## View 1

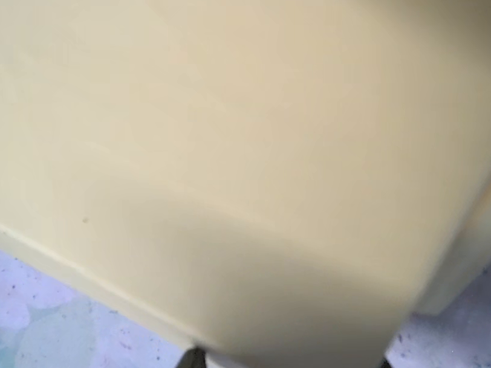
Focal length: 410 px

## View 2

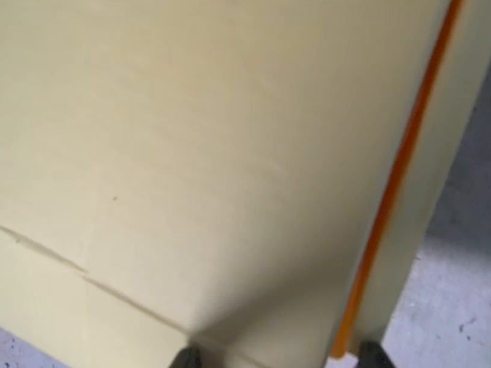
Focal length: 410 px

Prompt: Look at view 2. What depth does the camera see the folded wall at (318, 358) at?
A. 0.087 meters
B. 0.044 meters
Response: A.

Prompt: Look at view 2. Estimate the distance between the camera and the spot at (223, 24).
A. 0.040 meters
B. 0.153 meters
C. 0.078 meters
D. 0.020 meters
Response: C.

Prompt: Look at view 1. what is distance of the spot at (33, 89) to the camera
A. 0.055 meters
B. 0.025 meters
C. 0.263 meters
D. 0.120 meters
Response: A.

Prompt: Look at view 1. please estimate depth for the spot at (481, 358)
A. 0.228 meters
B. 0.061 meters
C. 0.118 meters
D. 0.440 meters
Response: C.

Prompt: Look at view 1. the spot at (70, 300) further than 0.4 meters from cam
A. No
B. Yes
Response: A.

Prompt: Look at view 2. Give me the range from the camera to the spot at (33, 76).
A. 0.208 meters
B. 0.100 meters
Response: B.

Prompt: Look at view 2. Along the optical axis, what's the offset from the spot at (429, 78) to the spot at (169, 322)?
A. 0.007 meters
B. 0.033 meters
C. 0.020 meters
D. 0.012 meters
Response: B.

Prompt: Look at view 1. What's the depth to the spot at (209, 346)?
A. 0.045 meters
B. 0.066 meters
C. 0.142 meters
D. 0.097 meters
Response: D.

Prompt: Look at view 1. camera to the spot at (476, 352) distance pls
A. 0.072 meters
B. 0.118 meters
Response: B.

